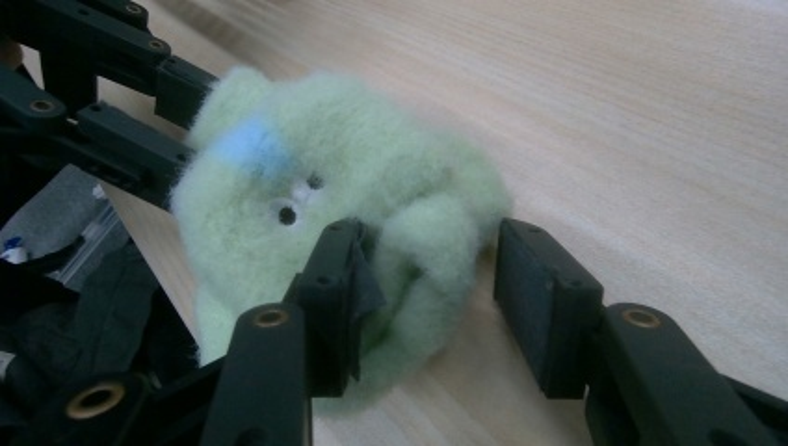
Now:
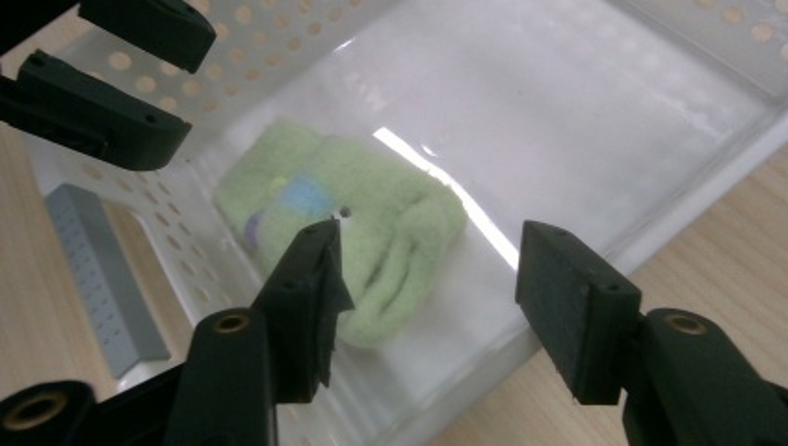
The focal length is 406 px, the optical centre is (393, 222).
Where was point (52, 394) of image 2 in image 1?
on the gripper
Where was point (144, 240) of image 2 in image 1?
out of view
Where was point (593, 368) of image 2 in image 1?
on the gripper
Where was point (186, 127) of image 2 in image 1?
moved
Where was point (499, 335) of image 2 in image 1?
out of view
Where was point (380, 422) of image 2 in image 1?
out of view
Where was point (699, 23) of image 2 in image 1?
out of view
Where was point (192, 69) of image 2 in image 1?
moved
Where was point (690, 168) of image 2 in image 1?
out of view
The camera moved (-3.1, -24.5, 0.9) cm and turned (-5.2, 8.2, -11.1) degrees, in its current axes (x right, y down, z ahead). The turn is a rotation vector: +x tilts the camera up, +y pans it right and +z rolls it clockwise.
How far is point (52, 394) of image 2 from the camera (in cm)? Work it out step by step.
Match in image 1: it moves with the camera, so can't triangulate
Depth by eye ≈ 5.2 cm
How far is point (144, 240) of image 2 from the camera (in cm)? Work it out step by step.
Match in image 1: out of view, so can't triangulate
Depth by eye ≈ 23.2 cm
